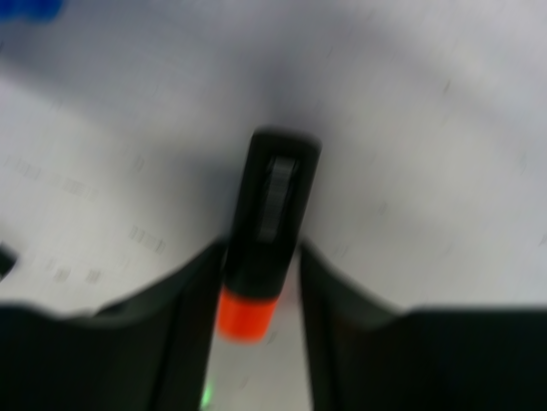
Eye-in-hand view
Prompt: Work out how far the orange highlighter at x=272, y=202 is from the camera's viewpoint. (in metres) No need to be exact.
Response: around 0.12 metres

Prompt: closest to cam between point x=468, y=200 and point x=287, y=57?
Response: point x=287, y=57

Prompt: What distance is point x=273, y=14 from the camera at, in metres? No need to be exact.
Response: around 0.09 metres

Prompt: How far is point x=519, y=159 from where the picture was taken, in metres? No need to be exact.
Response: around 0.12 metres

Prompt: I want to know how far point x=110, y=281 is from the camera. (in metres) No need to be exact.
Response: around 0.16 metres

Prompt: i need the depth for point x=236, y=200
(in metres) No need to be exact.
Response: around 0.13 metres

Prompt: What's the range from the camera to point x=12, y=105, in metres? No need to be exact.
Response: around 0.11 metres

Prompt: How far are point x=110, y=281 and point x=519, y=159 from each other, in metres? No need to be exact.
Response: around 0.18 metres

